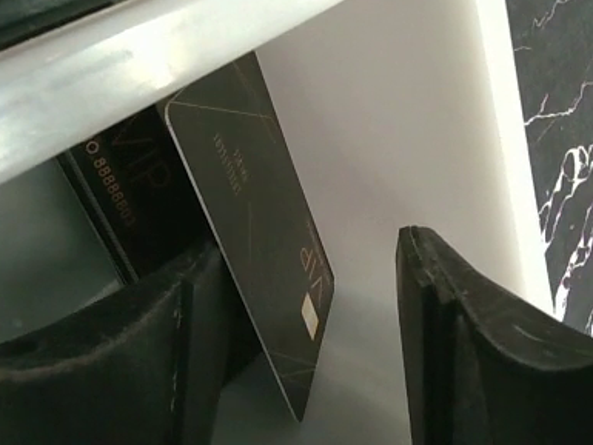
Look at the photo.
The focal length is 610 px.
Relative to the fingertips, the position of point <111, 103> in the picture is higher.
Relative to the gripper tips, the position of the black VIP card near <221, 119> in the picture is higher.
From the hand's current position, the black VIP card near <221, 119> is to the left.
